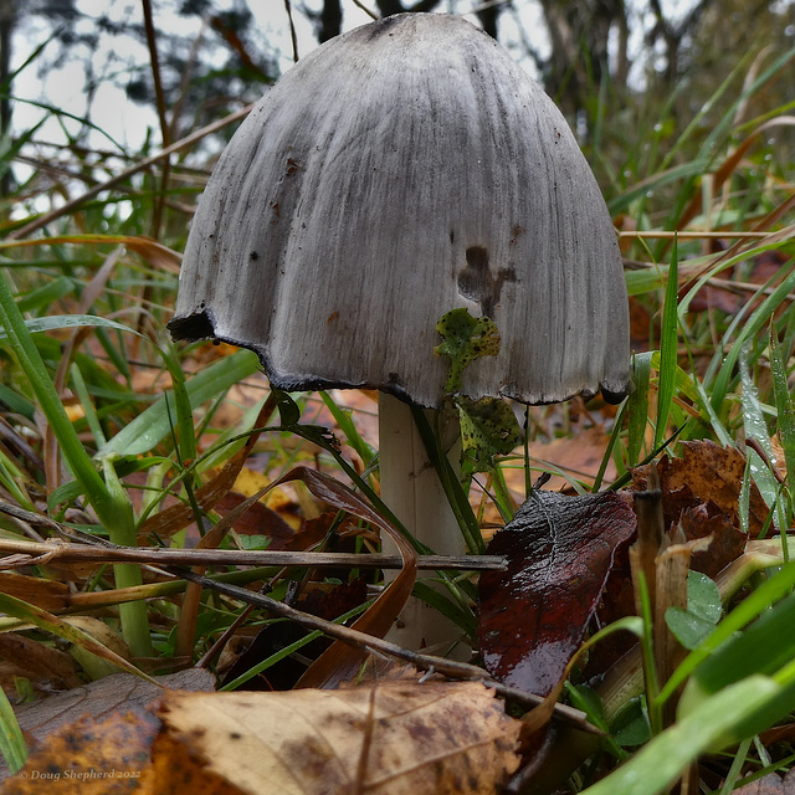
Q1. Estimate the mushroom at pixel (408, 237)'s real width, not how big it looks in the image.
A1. 5.8 centimeters

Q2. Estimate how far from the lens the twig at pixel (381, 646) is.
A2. 14.6 centimeters

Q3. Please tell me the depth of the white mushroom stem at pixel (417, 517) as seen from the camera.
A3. 18.5 centimeters

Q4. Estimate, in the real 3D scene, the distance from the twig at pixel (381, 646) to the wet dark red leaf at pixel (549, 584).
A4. 2.4 centimeters

